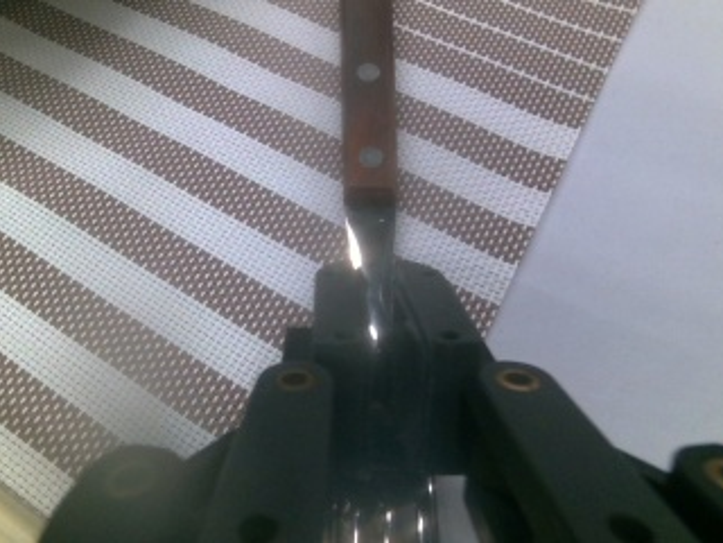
Operator: how about the wooden-handled utensil at x=369, y=111, is it farther than 20 centimetres from the camera
Robot: No.
Operator: Work out how far the striped placemat at x=77, y=204 is from the camera's viewpoint.
Robot: 12.3 centimetres.
Operator: Between the wooden-handled utensil at x=369, y=111 and the striped placemat at x=77, y=204, what's the distance?
Robot: 7.9 centimetres.
Operator: How much distance separates the camera from the point at x=147, y=243?
Robot: 12.0 centimetres.
Operator: How far is the point at x=220, y=369 from where the picture was taken?
Robot: 10.9 centimetres.
Operator: Find the depth of the point at x=138, y=26.
Robot: 14.7 centimetres.
Operator: Give me the range from the camera to the point at x=21, y=204.
Robot: 12.2 centimetres.
